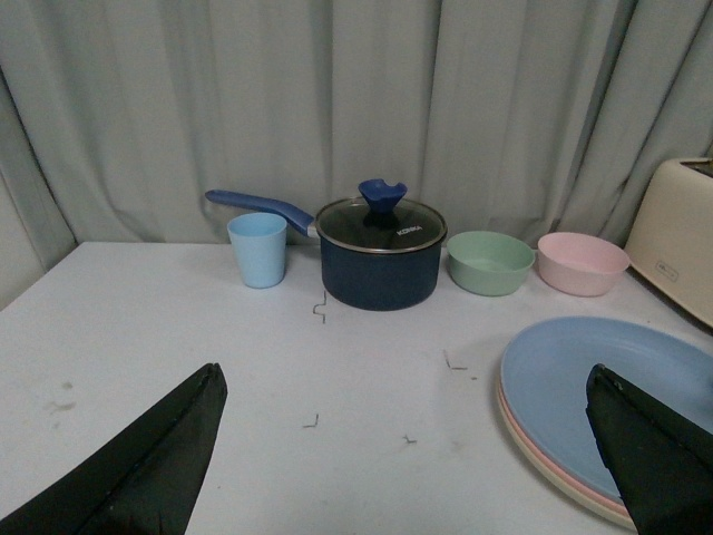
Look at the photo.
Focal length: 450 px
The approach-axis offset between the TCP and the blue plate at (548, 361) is 27.7 cm.
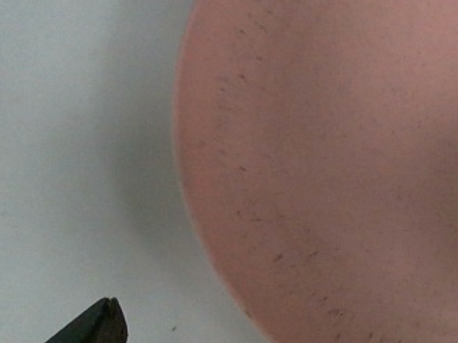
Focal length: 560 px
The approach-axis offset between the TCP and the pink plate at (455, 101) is 13.4 cm.
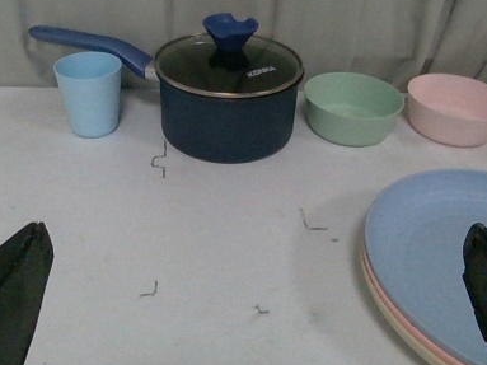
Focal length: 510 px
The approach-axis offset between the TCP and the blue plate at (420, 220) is 27.8 cm.
